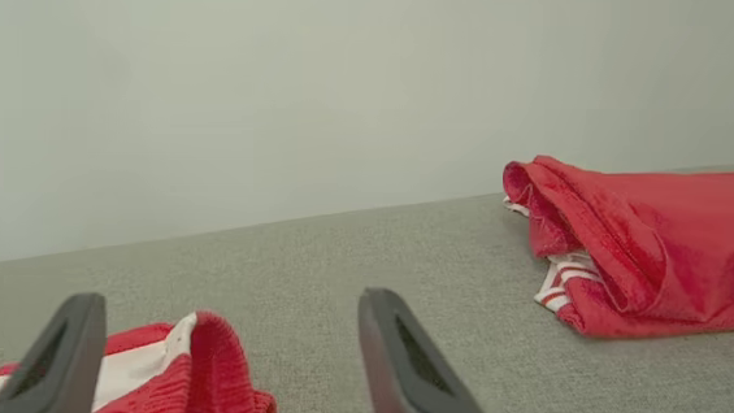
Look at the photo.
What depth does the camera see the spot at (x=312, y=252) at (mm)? I'd estimate 420 millimeters.
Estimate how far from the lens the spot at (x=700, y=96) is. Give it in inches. Estimated at 27 inches.
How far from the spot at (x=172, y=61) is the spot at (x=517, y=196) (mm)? Close to 369 millimeters.
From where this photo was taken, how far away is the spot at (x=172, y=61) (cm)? Roughly 62 centimeters from the viewpoint.
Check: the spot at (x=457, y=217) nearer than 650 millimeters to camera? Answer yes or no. yes
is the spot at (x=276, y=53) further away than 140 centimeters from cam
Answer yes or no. no
